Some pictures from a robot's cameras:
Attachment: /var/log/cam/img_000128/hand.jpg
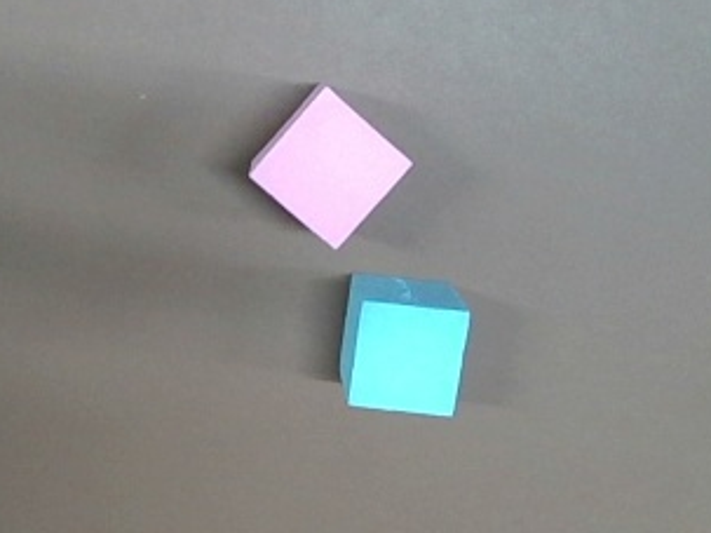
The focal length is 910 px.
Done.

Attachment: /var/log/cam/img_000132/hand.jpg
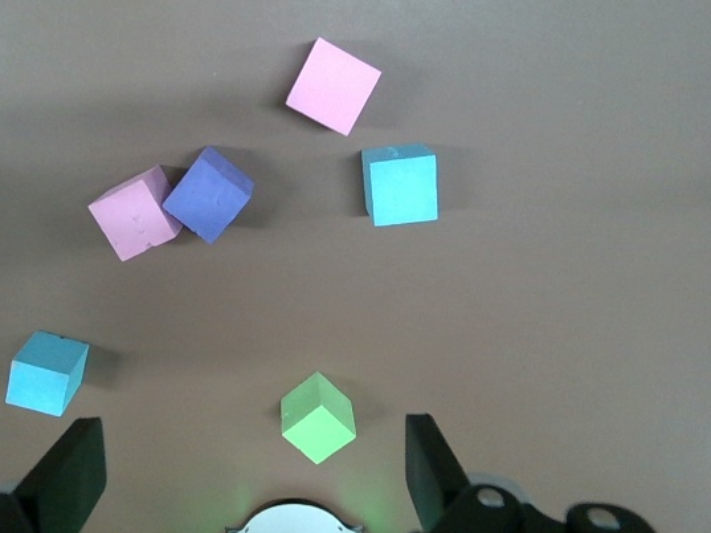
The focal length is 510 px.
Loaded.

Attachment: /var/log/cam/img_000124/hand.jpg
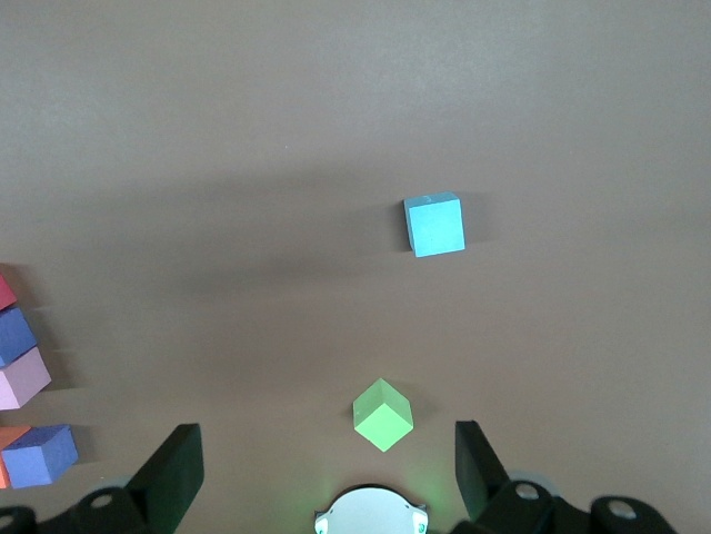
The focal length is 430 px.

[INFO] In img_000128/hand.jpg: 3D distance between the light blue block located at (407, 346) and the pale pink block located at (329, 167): 11 centimeters
